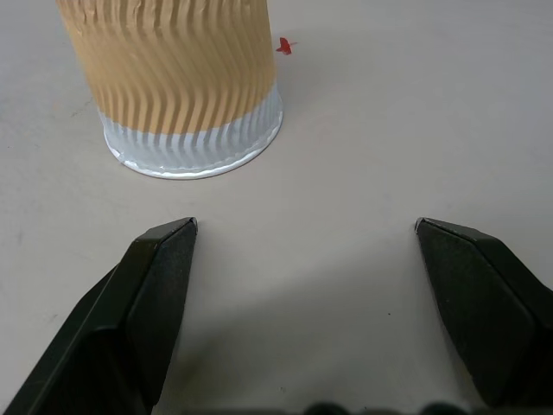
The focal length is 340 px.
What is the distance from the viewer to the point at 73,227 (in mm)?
107

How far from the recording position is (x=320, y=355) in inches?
3.32

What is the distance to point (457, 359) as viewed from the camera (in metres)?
0.08

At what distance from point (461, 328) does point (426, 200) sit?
0.156ft

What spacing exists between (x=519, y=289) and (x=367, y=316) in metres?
0.04

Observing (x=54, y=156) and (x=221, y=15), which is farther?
(x=54, y=156)

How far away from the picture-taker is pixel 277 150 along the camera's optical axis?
0.415 ft

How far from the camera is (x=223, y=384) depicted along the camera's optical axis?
79 millimetres

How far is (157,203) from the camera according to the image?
112mm

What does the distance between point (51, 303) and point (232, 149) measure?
0.07m

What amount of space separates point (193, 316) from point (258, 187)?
0.05 metres

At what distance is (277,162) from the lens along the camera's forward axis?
0.12m

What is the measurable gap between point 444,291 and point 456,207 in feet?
0.12

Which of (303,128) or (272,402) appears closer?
(272,402)

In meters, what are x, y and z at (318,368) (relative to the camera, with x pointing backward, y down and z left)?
(-0.082, 0.039, -0.010)

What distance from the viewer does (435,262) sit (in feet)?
0.29

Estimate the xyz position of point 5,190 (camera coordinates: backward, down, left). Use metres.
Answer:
(-0.116, -0.006, 0.093)

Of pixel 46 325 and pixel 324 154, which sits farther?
pixel 324 154

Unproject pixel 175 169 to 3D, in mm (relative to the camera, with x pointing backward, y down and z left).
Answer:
(-115, -13, 34)

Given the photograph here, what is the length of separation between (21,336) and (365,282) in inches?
3.65

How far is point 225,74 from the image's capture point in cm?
9.7
